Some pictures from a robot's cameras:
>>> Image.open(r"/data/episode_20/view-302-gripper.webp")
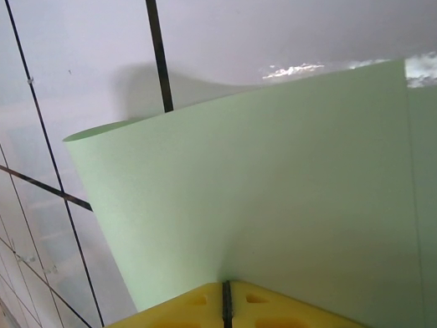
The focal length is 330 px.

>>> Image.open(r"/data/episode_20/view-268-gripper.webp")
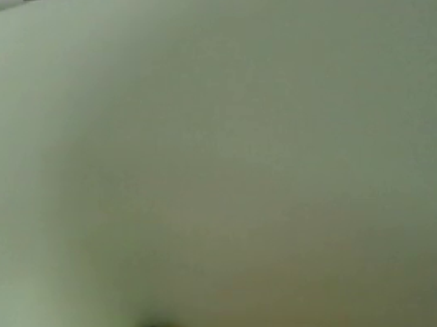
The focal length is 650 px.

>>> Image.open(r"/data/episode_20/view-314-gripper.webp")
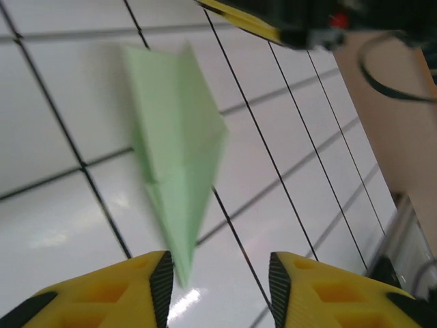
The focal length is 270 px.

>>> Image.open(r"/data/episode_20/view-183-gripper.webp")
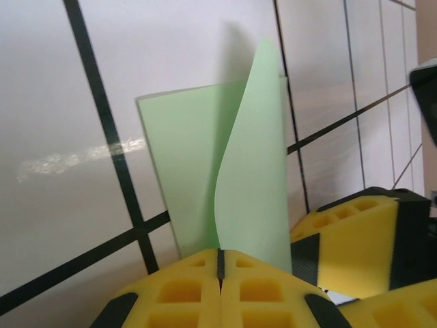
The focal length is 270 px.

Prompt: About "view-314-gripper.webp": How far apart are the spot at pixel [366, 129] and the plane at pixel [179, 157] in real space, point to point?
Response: ~441mm

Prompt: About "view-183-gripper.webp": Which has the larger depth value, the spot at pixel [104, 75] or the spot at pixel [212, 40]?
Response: The spot at pixel [212, 40] is more distant.

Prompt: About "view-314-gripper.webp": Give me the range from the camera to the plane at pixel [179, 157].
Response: Estimated at 249mm.

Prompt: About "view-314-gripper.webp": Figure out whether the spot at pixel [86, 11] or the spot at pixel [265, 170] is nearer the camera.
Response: The spot at pixel [86, 11], by the look of it.

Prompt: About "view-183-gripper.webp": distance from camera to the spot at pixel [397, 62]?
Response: Close to 315mm.

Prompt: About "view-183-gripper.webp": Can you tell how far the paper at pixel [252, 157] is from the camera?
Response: 107mm or so.

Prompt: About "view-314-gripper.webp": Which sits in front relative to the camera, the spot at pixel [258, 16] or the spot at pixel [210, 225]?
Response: The spot at pixel [258, 16] sits closer.

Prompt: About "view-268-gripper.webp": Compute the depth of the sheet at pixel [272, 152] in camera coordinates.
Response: That's 69mm.

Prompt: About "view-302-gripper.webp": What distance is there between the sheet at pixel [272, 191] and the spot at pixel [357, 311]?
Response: roughly 30mm

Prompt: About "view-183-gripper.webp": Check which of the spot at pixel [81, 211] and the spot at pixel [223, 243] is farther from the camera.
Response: My answer is the spot at pixel [223, 243].

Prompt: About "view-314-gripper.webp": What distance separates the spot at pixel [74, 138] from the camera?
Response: About 197mm from the camera.

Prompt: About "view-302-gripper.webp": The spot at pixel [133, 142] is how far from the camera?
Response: Somewhere near 95mm.

